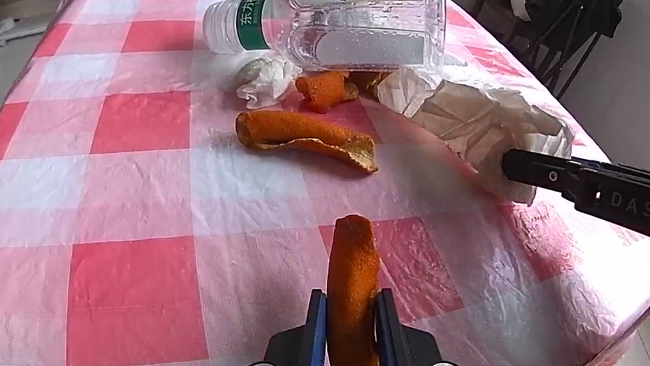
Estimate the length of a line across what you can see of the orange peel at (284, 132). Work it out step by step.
Physical span ≈ 7.6 cm
Edge pixels: (236, 122), (373, 151)
Span in the image = √((373 − 236)² + (151 − 122)²) = 140 px
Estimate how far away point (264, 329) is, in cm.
13.0
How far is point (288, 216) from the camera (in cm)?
16.7
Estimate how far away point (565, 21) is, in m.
0.915
